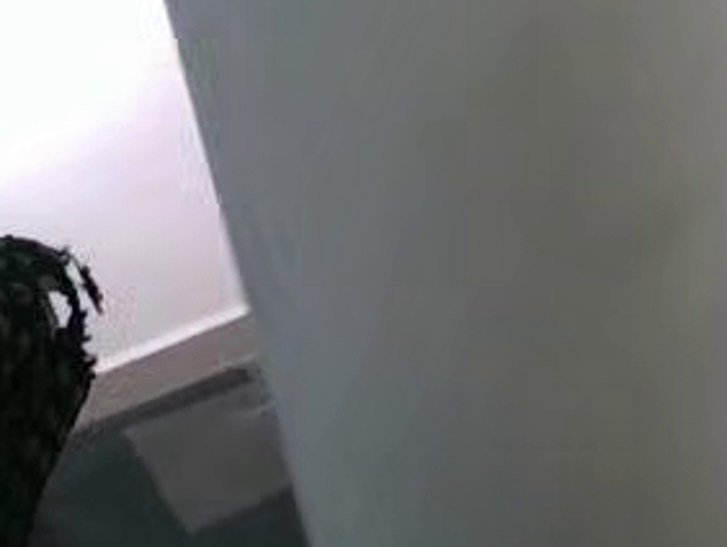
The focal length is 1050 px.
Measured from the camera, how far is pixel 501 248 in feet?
0.171

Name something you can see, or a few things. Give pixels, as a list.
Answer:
- table leg (563, 140)

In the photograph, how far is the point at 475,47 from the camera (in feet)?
0.156

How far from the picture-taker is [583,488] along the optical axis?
5.7cm

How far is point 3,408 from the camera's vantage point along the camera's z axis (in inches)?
2.99

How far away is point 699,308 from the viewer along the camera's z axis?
0.174 ft

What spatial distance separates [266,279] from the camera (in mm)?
60

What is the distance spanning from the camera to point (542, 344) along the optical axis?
0.054 m
